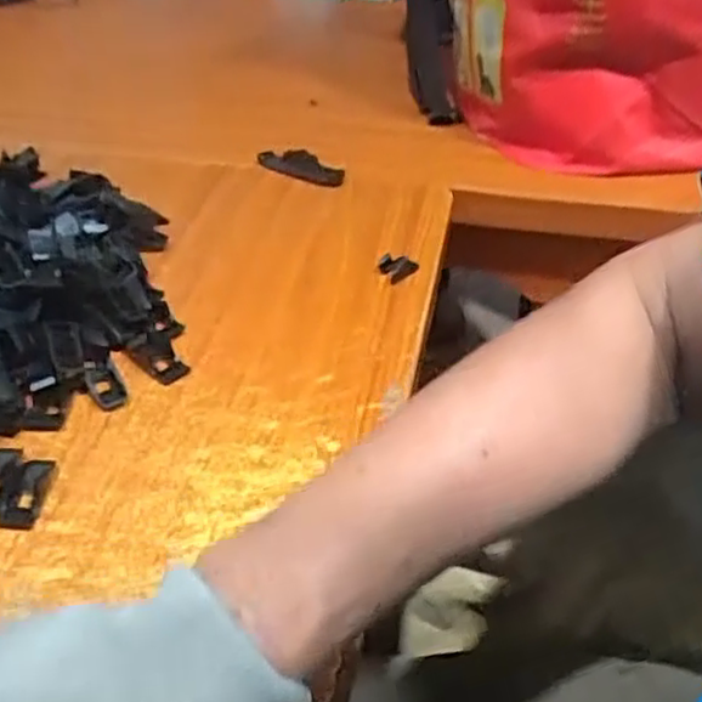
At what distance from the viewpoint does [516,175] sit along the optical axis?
2.382ft

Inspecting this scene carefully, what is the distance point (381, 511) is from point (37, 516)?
0.204m

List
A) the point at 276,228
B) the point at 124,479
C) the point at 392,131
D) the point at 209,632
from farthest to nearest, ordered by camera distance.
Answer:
the point at 392,131
the point at 276,228
the point at 124,479
the point at 209,632

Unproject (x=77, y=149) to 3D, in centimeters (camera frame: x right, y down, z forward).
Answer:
(-22.3, -16.3, 71.6)

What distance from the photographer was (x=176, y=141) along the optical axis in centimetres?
73.4

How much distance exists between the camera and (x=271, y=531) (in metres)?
0.288

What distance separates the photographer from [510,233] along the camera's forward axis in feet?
2.320

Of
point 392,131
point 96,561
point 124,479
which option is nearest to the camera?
point 96,561

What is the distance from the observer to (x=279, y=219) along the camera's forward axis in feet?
2.139

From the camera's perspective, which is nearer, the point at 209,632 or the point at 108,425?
the point at 209,632

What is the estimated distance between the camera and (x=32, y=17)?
101.5cm

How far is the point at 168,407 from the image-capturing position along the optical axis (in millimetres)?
479

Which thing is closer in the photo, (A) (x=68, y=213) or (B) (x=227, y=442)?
(B) (x=227, y=442)

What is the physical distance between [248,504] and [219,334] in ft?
0.464

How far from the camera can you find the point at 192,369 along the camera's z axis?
501 millimetres

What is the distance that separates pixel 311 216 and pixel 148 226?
0.400 ft

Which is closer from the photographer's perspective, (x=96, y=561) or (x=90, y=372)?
(x=96, y=561)

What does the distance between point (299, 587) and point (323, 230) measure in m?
0.408

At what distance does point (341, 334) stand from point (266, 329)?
0.047m

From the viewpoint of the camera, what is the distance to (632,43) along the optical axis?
0.668m

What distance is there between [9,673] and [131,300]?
1.025 feet

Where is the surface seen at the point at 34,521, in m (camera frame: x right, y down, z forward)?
(-0.150, 0.081, 0.413)

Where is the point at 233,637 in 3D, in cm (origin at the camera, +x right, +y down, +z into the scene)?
(-3.5, 8.5, 25.4)
